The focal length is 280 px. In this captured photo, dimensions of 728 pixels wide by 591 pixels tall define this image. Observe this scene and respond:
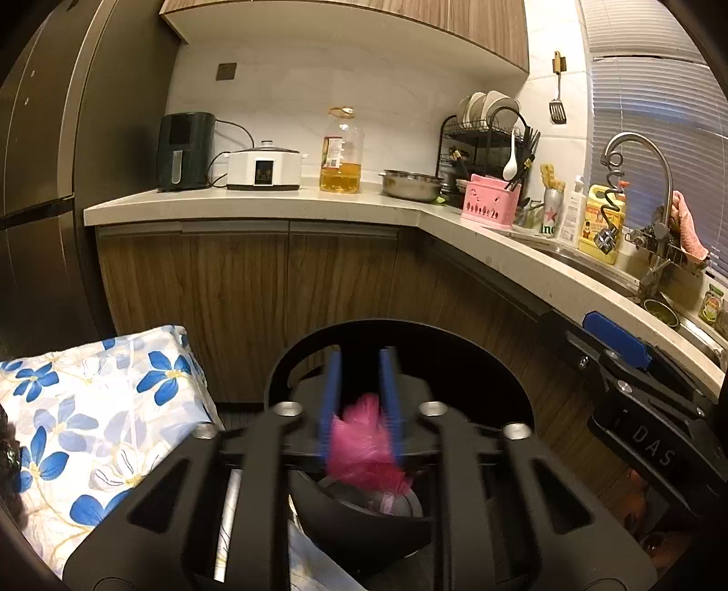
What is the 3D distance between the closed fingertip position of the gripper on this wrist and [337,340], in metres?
0.163

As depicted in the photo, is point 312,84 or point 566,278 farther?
point 312,84

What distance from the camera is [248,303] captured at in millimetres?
715

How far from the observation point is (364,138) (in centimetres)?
110.6

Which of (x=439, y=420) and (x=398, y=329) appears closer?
(x=439, y=420)

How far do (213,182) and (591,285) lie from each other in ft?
3.943

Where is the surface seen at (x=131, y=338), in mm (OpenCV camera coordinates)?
(-350, 75, 310)

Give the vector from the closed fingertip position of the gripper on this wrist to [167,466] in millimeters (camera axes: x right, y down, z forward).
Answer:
(-54, 15, -79)

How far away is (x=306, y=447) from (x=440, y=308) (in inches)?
24.40

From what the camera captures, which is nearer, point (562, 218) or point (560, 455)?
point (560, 455)

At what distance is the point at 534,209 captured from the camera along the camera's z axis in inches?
34.93

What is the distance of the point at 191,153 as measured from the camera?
2.490ft

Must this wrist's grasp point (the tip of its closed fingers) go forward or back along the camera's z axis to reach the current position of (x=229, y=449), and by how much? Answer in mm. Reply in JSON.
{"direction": "back", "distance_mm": 63}

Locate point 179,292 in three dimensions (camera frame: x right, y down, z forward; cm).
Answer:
(-50.3, 0.8, 65.0)

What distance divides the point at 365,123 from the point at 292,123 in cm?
31.9

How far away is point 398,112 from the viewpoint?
108.6 cm

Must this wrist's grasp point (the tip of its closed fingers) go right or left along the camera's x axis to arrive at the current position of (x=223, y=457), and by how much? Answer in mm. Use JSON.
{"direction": "left", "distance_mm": 41}

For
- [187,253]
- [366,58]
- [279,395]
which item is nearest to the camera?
[279,395]

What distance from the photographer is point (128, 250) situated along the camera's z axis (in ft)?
1.835

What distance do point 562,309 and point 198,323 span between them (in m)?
0.839

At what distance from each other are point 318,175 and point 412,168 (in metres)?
0.444

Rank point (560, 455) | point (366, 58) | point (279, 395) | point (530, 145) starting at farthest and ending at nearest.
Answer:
point (366, 58), point (530, 145), point (560, 455), point (279, 395)

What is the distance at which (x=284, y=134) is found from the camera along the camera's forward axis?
101.4 cm

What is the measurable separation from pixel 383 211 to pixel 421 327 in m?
0.455

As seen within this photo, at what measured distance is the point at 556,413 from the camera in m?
0.301

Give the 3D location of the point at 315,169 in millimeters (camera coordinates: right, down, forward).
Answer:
(-195, -519, 1107)

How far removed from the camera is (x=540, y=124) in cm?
80.9
